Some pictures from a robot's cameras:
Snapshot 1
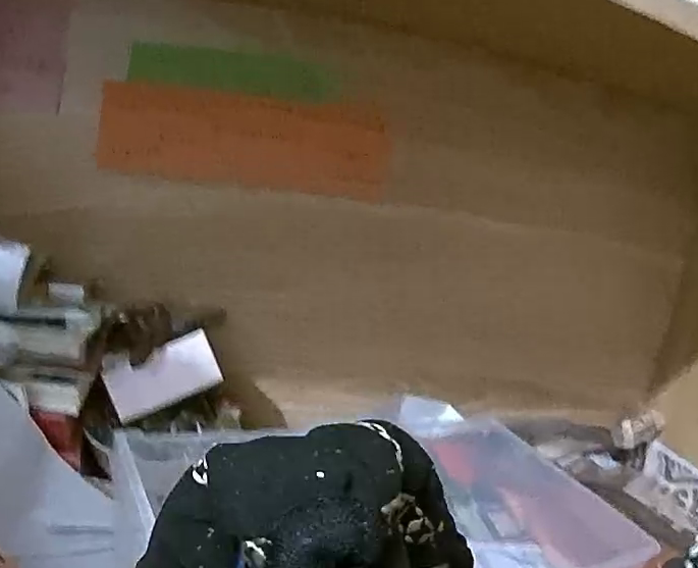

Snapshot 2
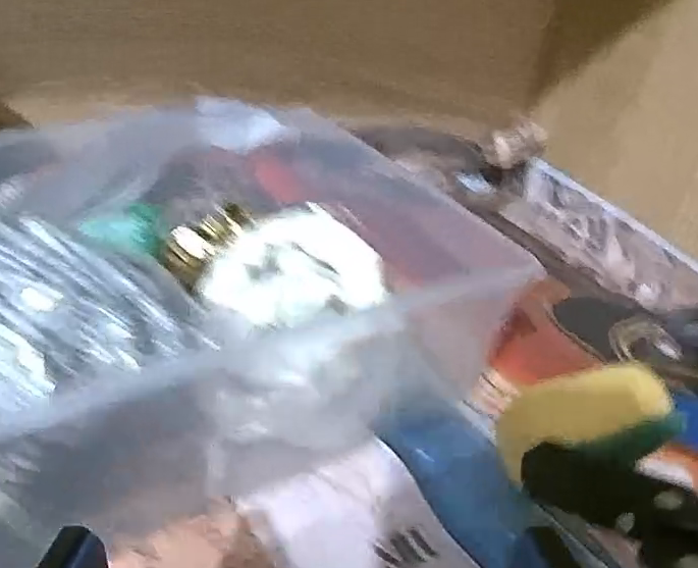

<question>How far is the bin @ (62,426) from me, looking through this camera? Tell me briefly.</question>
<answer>Close to 0.124 m.</answer>
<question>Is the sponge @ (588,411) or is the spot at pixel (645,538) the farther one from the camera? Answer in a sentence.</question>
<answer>I think the sponge @ (588,411).</answer>
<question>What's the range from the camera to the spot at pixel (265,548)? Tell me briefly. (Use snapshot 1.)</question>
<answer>0.092 m, roughly.</answer>
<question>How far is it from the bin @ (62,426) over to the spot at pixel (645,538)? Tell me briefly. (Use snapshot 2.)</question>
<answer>0.137 m or so.</answer>
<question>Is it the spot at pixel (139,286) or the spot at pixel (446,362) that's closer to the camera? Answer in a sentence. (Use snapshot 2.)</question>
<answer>I'd say the spot at pixel (139,286).</answer>
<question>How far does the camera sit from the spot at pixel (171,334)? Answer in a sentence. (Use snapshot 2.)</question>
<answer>I'd say 0.171 m.</answer>
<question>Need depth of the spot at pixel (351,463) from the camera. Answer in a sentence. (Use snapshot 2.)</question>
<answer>It's about 0.219 m away.</answer>
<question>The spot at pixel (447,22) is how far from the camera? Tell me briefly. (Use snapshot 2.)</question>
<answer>0.432 m.</answer>
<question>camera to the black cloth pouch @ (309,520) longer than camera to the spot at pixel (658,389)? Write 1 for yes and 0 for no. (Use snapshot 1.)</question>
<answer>0</answer>
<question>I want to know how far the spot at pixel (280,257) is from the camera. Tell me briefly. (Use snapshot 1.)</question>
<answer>Looks like 0.454 m.</answer>
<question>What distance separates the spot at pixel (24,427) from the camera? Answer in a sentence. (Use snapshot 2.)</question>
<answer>It's 0.115 m away.</answer>
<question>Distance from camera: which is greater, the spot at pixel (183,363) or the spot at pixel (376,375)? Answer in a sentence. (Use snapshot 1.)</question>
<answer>It's the spot at pixel (376,375).</answer>
